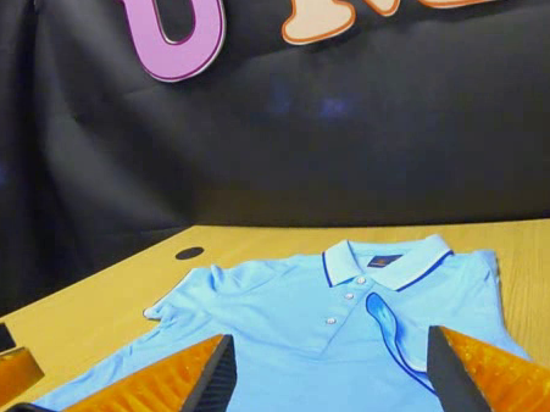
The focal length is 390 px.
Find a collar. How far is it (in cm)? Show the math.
Location: (428, 250)
Opposite edges: (324, 268), (442, 260)
Apparent span = sqrt((442 - 324)**2 + (268 - 260)**2) = 118 px
True span ~ 15.3 cm
Depth = focal length * true span / apparent span = 390 * 15.3 / 118 = 50.6 cm
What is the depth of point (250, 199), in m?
0.697
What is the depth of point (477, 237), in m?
0.511
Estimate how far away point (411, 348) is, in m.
0.297
